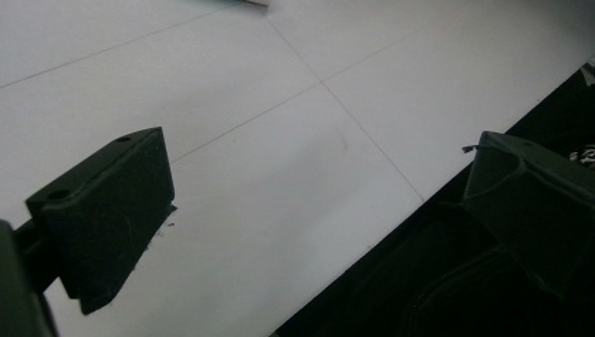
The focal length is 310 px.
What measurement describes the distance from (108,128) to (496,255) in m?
0.241

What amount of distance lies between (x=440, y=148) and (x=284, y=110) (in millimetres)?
113

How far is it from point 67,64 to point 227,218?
0.142m

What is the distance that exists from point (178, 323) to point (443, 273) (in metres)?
0.148

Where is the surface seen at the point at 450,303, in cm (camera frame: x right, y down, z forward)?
(8.7, 7.7, 17.3)

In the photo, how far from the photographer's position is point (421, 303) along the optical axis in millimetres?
172

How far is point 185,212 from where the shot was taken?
0.168m

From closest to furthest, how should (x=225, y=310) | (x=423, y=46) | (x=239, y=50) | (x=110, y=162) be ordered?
(x=110, y=162), (x=225, y=310), (x=239, y=50), (x=423, y=46)

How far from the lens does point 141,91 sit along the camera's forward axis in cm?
19.3

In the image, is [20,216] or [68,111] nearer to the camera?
[20,216]

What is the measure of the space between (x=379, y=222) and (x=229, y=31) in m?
0.169

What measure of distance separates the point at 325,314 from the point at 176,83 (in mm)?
166

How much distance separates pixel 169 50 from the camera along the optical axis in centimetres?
20.9

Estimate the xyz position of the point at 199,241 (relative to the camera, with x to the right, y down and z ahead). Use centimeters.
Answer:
(-5.2, 3.8, 16.4)

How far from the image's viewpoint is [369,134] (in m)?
0.210

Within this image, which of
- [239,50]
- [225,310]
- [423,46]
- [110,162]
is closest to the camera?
[110,162]

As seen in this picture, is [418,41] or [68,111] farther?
[418,41]

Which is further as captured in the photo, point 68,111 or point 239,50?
point 239,50

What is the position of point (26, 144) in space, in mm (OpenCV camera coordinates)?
(-149, -13, 168)

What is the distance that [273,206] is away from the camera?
0.178 meters

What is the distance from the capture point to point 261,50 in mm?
223

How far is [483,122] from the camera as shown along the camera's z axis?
233mm

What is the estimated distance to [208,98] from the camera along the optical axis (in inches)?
7.84
